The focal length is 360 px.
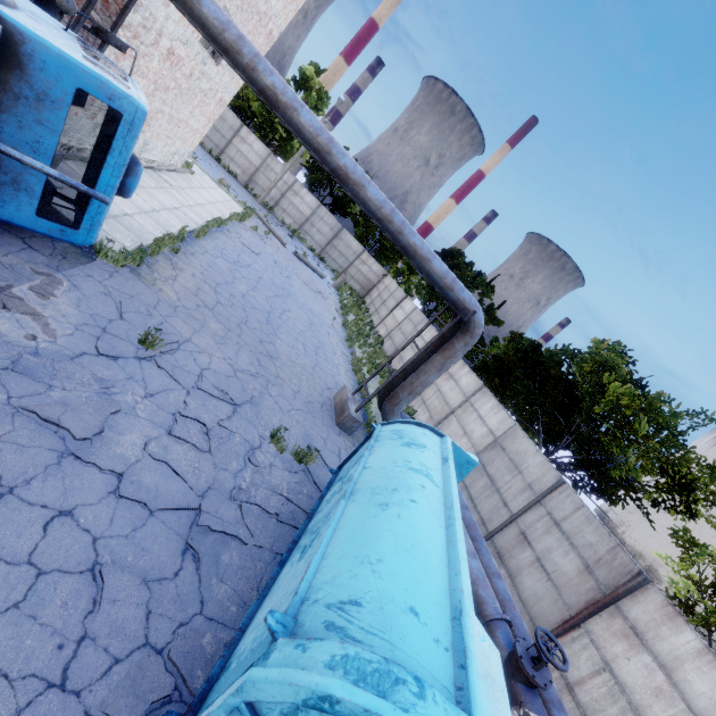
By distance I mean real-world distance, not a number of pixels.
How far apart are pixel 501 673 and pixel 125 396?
5904mm

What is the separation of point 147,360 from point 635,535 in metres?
81.1

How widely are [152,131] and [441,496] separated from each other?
1597 cm

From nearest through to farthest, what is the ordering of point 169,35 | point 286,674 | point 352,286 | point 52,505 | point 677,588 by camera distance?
point 286,674 → point 52,505 → point 169,35 → point 677,588 → point 352,286

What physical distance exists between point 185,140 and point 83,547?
18272mm

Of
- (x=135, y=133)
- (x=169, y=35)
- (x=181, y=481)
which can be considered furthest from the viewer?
(x=169, y=35)

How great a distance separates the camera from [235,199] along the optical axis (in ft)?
78.9

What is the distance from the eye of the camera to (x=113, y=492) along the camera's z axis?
454 centimetres

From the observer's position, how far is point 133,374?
6211 millimetres

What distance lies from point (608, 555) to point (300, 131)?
1205 centimetres

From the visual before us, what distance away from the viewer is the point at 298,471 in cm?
775

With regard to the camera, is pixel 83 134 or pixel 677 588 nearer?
pixel 83 134

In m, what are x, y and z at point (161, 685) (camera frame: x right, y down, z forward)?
(-1.88, 3.15, 3.50)

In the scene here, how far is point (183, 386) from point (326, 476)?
3.72 metres

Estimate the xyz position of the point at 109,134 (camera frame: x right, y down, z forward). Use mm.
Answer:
(-4971, -4471, 7261)

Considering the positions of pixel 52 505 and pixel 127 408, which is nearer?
pixel 52 505

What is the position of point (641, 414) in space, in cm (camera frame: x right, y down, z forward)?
(998, 198, 1281)

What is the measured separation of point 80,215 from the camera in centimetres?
752

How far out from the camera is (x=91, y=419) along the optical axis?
4865 mm

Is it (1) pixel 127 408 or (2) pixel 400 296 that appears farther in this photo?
(2) pixel 400 296

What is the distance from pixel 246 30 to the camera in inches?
543

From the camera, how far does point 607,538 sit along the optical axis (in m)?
8.94

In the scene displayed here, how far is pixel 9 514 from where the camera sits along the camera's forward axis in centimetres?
362
